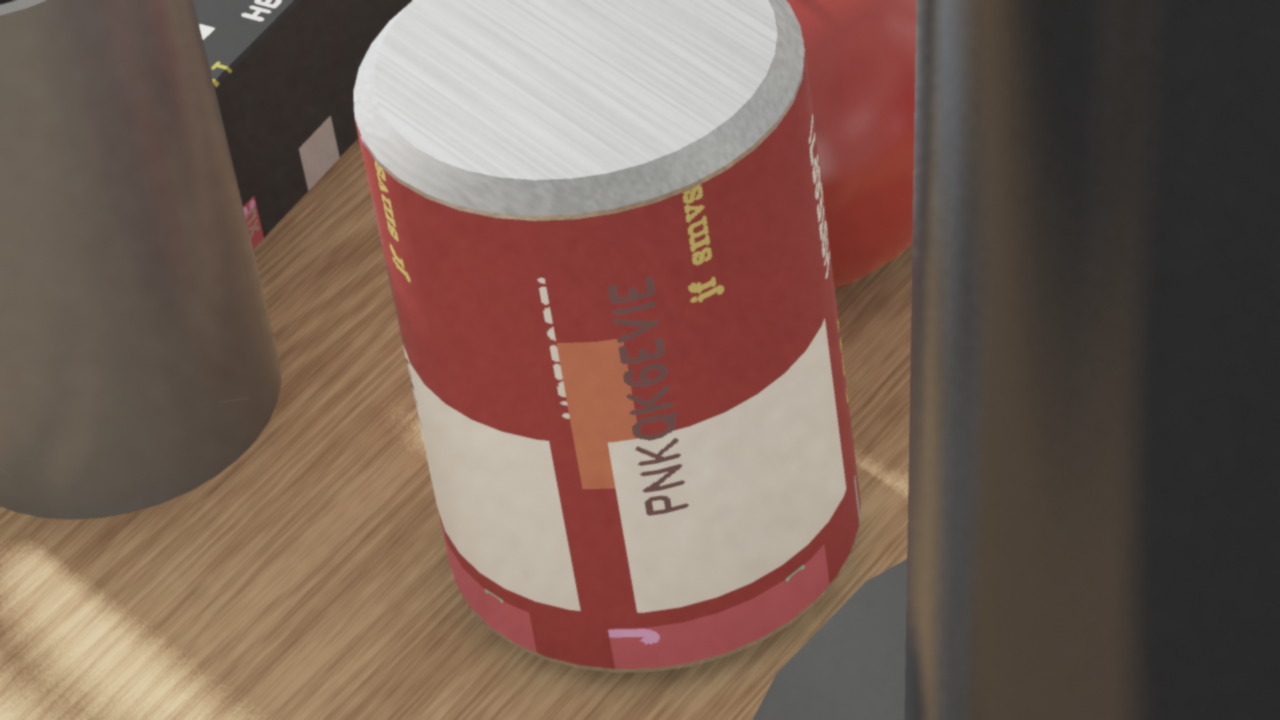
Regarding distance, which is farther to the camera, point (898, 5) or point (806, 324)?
point (898, 5)

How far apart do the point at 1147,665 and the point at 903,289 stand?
34.6 cm

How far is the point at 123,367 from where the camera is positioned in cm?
76.1

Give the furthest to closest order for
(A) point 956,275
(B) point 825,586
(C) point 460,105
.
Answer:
1. (B) point 825,586
2. (C) point 460,105
3. (A) point 956,275

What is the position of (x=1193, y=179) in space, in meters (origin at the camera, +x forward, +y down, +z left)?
(0.421, -0.018, -0.055)

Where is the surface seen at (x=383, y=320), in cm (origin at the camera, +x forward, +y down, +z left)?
(81.4, -0.8, 4.9)

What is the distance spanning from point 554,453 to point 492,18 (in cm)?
7.2

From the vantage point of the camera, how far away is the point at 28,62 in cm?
71.5

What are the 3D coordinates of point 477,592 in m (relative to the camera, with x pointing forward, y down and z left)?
(0.737, 0.040, 0.028)

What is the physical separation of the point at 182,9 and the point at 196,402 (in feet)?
0.253

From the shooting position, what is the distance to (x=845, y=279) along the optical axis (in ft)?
2.576

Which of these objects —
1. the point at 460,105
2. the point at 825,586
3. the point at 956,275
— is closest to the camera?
the point at 956,275

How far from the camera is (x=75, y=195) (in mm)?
734

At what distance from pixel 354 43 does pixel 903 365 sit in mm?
138

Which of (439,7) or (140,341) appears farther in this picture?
(140,341)

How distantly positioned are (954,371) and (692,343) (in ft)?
0.767

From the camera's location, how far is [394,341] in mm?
809

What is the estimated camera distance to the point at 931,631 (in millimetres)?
479

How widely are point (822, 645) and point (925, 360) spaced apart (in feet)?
0.228

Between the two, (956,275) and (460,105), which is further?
(460,105)

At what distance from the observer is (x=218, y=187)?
76.2cm

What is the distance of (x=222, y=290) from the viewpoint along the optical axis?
77.0cm

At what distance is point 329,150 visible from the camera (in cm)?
84.9
